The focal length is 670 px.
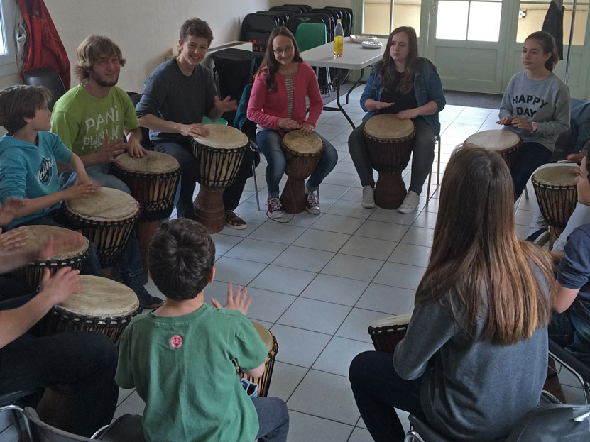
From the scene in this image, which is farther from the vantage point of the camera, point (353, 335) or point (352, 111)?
point (352, 111)

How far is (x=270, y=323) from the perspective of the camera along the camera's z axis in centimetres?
299

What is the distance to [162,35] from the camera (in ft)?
19.3

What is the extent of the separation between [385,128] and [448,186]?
2.62 metres

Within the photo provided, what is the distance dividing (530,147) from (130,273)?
2330 millimetres

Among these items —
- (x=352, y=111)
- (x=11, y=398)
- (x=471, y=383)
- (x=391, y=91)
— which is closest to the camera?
(x=471, y=383)

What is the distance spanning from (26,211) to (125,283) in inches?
34.6

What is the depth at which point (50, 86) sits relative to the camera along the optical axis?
4.42m

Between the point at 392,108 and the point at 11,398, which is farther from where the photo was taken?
the point at 392,108

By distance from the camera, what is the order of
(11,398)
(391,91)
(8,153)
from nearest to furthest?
(11,398), (8,153), (391,91)

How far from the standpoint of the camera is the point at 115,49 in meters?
3.08

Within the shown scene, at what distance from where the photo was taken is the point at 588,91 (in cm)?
728

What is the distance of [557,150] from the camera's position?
13.4ft

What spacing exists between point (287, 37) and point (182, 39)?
2.13 ft

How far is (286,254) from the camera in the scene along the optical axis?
368cm

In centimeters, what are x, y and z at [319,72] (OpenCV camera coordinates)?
(25, -152, 682)

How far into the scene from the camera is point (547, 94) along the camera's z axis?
3.81 metres

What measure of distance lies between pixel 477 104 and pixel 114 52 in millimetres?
5020

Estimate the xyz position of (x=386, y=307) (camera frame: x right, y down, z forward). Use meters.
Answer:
(0.42, 0.40, 3.12)

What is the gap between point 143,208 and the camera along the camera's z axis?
3276mm

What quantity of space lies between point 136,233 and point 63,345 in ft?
4.88

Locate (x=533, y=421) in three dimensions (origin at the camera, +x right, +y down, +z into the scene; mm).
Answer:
(487, 410, 1389)

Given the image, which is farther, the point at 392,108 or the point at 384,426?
the point at 392,108
